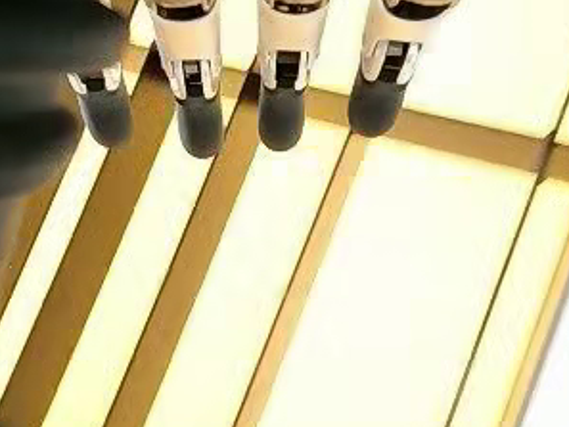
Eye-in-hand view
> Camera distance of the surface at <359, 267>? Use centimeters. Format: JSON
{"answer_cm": 78.1}
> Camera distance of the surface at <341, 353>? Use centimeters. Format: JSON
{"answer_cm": 74.9}
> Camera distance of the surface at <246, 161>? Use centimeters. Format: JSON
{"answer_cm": 85.2}
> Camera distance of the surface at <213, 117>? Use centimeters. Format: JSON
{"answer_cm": 17.3}
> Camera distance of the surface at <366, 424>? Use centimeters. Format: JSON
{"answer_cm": 71.6}
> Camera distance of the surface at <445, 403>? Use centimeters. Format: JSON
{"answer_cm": 70.7}
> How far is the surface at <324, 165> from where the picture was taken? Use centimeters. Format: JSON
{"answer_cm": 82.7}
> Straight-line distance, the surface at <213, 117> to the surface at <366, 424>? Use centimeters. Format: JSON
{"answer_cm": 62.0}
